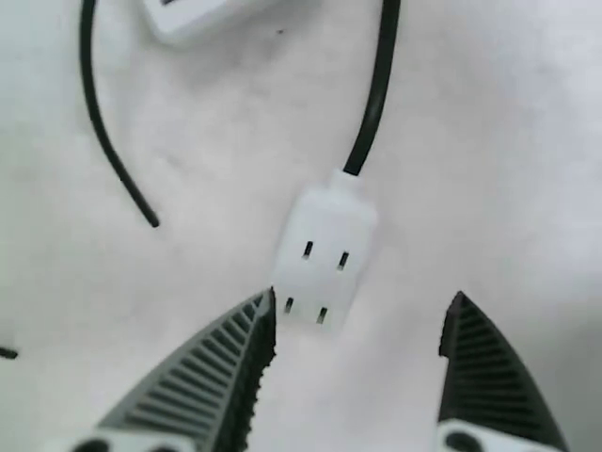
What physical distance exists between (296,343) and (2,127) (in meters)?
0.135

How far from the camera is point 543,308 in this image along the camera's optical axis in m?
0.171

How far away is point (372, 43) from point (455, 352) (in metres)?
0.096

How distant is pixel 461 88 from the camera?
0.461 feet

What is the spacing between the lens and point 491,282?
16.7cm

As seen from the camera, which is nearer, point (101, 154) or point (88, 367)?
point (101, 154)

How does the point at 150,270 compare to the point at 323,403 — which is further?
the point at 323,403

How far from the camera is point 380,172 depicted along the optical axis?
5.95 inches

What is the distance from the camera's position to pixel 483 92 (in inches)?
5.54

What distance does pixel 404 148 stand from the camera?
148mm

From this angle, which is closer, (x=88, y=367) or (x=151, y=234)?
(x=151, y=234)

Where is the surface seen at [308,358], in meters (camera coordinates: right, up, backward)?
(0.003, -0.056, -0.181)

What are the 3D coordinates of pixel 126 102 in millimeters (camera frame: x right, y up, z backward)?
(-59, 42, -143)

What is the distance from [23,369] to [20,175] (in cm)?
8.9

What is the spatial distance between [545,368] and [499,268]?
55 mm

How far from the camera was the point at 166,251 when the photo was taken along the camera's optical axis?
163 mm

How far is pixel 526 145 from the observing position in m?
0.147

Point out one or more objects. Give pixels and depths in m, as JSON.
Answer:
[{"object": "white four-slot outlet", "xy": [319, 259], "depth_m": 0.164}]
